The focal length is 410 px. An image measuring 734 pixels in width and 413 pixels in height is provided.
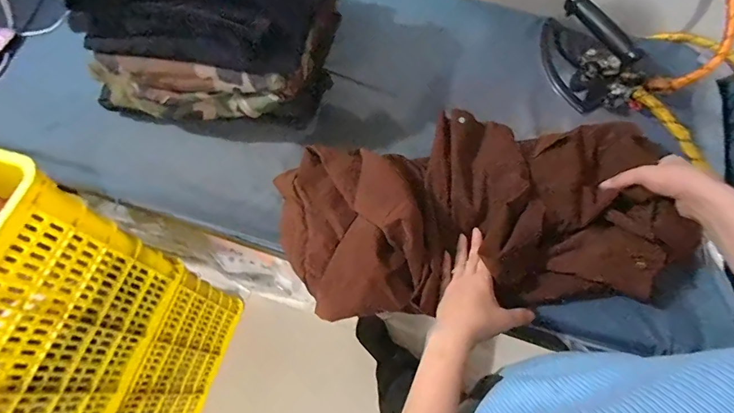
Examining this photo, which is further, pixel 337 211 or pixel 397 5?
pixel 397 5

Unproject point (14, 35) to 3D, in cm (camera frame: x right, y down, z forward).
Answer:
(-74.4, -36.0, 86.1)

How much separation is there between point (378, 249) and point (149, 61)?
427 mm

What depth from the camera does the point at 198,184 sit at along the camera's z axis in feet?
2.176

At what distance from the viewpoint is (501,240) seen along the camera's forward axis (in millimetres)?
547

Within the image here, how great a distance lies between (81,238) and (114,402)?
0.407 meters

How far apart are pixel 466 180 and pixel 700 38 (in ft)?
1.772

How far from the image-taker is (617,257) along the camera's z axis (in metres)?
0.529

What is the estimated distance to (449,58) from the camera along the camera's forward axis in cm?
77.6

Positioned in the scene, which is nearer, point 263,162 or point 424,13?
point 263,162

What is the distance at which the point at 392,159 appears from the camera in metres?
0.585

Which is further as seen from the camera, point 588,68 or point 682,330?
point 588,68

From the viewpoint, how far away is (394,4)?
0.795m

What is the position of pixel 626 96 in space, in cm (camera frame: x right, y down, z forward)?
(43.6, -18.5, 67.9)

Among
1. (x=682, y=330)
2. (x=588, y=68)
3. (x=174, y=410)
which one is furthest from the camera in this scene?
(x=174, y=410)

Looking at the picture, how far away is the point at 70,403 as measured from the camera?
74.2 centimetres

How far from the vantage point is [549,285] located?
1.779 feet

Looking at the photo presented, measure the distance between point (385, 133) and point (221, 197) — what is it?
29.9 cm

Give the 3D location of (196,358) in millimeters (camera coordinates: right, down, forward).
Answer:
(-492, 438, 1186)

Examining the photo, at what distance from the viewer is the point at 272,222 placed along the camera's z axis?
2.132 ft

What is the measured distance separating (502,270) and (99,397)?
815 millimetres

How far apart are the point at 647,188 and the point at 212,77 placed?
618 mm

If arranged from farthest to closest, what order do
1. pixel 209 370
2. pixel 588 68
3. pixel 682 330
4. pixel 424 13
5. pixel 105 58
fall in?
pixel 209 370 > pixel 424 13 > pixel 588 68 > pixel 105 58 > pixel 682 330
